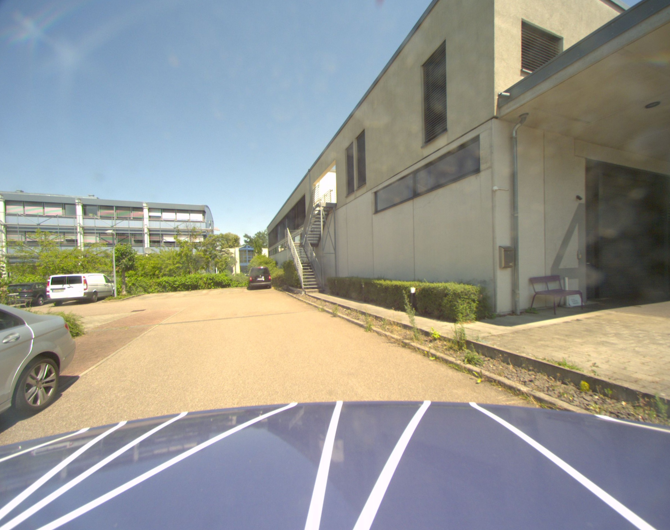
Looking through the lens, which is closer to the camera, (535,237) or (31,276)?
(535,237)

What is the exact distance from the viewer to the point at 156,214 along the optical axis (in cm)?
3185

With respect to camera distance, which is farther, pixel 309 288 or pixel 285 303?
pixel 309 288

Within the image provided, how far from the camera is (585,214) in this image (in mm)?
7212

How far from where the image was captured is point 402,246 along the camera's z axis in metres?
9.49

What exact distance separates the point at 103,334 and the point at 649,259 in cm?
1851

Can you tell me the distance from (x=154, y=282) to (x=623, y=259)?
28360 millimetres

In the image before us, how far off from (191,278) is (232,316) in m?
15.1

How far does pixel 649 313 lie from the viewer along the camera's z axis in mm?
6296

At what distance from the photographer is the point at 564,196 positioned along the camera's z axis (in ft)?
22.6

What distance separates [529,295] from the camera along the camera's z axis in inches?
251

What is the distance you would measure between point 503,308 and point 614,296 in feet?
19.4

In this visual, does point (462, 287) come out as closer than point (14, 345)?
No

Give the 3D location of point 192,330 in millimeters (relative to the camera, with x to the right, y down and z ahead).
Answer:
(-4262, 1953, 7767)

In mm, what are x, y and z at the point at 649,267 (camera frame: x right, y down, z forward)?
(11583, 111, 9298)

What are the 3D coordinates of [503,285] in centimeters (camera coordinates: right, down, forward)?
(399, 48, 605)

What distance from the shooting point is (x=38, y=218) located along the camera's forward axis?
28.1 meters

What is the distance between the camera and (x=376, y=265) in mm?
11292

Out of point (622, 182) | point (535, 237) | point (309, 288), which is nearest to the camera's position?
point (535, 237)

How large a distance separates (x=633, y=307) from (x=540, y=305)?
10.4 feet

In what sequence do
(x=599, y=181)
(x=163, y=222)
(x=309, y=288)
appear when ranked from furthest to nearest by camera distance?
(x=163, y=222), (x=309, y=288), (x=599, y=181)

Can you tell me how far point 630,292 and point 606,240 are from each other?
7.94ft

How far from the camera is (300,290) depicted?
651 inches
